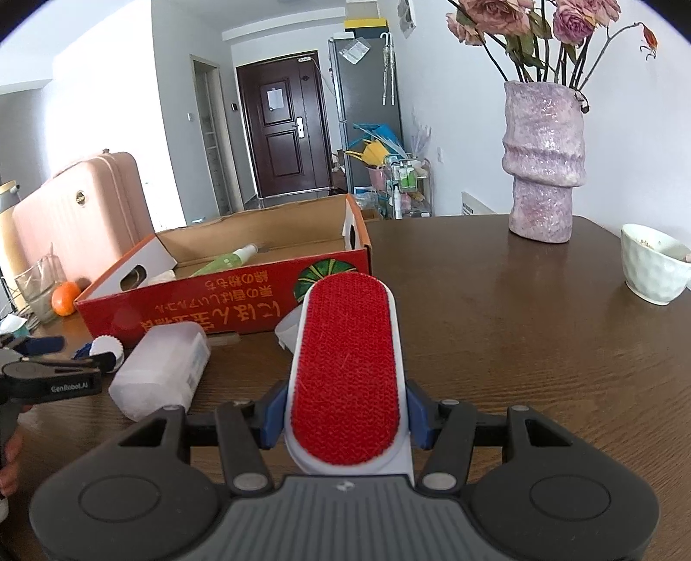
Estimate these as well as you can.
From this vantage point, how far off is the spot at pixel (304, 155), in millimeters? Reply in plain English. The picture puts the spot at pixel (304, 155) at a depth of 4233mm.
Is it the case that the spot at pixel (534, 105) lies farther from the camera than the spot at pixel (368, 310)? Yes.
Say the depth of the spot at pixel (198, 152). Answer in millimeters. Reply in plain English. The spot at pixel (198, 152) lies at roughly 2755mm from the camera.
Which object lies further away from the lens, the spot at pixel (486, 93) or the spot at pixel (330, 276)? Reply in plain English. Of the spot at pixel (486, 93) and the spot at pixel (330, 276), the more distant from the viewpoint is the spot at pixel (486, 93).
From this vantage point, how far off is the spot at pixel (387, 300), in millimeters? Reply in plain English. The distance between the lens and the spot at pixel (387, 300) is 168mm.
